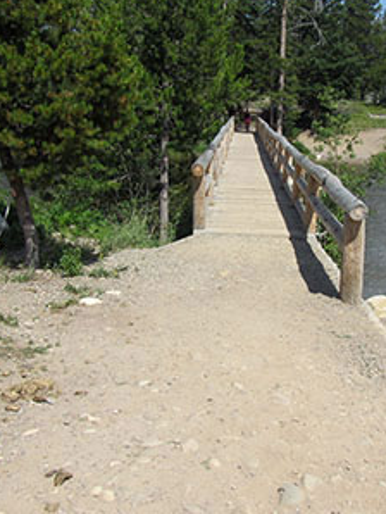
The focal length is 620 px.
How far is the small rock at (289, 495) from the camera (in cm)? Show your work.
Edge pixels: (278, 494), (305, 494)
Actual size ≈ 14.1 cm
Size in pixels = 305 - 278 = 27 px
Depth = focal length * actual size / size in pixels = 620 * 14.1 / 27 = 323.8 cm
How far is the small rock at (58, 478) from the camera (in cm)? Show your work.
Edge pixels: (44, 476), (73, 476)
Actual size ≈ 14.4 cm
Size in pixels = 73 - 44 = 29 px
Depth = focal length * actual size / size in pixels = 620 * 14.4 / 29 = 307.9 cm
